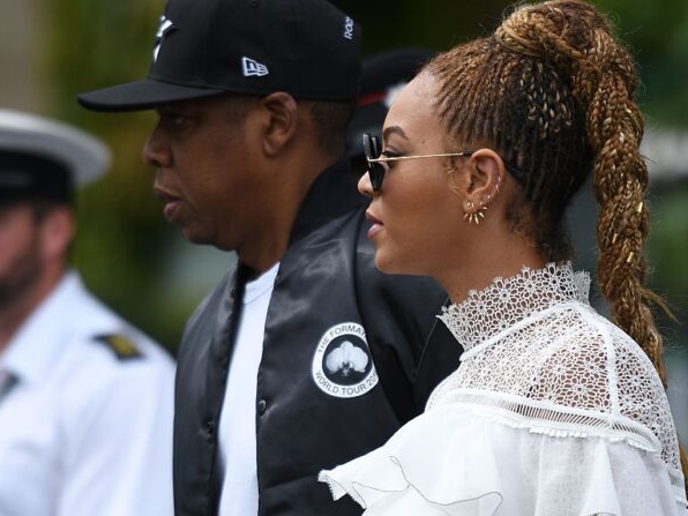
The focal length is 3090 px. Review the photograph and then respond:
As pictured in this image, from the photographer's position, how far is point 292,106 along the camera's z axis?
5734 millimetres

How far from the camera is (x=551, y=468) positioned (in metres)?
4.07

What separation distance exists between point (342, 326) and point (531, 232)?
792mm

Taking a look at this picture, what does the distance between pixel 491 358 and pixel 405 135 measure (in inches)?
18.4

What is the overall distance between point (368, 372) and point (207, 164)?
0.72m

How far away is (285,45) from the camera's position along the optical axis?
225 inches

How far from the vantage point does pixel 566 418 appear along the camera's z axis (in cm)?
410

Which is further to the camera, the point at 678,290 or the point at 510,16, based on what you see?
the point at 678,290

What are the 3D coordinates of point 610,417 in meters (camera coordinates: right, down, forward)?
(0.35, 0.21, 4.09)

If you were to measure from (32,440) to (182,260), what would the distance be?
388 inches

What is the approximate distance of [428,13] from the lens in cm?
1429

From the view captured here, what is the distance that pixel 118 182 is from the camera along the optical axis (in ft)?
55.4

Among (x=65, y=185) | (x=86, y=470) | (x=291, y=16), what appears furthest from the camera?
(x=65, y=185)

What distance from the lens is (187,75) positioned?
5.67 meters

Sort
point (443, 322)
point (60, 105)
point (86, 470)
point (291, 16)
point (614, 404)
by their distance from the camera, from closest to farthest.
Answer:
point (614, 404) < point (443, 322) < point (291, 16) < point (86, 470) < point (60, 105)

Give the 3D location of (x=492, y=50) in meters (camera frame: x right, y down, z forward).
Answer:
(0.23, -0.32, 4.71)

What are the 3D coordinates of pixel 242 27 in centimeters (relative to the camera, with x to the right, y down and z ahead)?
(-19, -42, 567)

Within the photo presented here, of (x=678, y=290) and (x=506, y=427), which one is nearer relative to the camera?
(x=506, y=427)

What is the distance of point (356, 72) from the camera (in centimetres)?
584

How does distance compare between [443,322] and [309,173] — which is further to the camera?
[309,173]

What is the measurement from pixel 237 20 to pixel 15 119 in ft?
14.9

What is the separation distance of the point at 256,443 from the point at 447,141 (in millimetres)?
901

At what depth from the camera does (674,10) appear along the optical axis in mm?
10495
